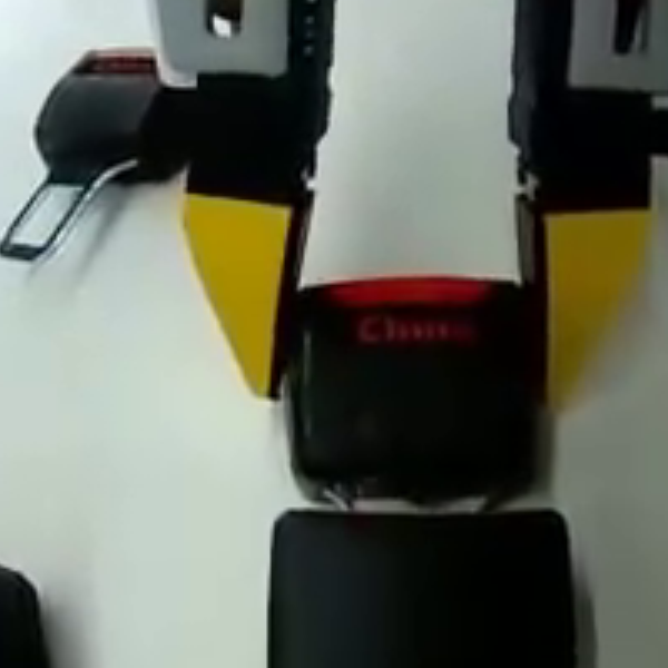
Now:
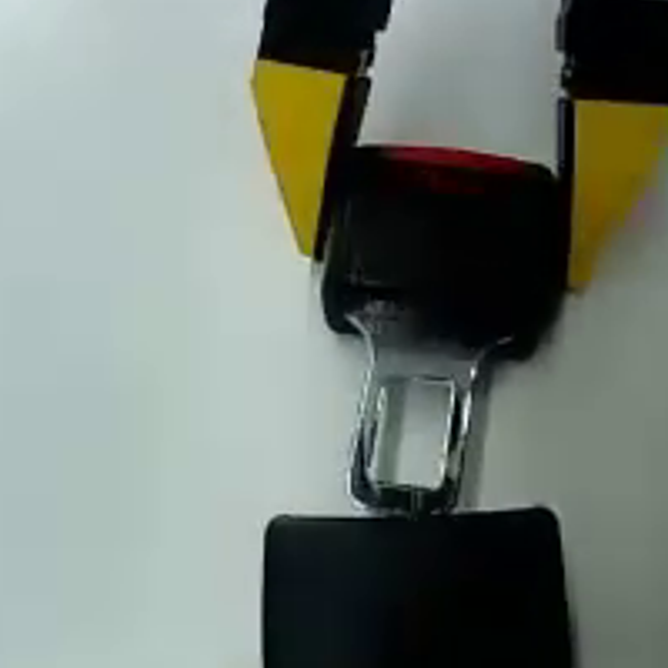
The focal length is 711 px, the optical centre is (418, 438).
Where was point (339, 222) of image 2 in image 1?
moved
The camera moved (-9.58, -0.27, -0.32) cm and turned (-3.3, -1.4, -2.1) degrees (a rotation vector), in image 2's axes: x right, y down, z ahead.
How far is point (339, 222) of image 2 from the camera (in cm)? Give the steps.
Match in image 1: it moved, so can't triangulate
Depth by eye: about 15.6 cm
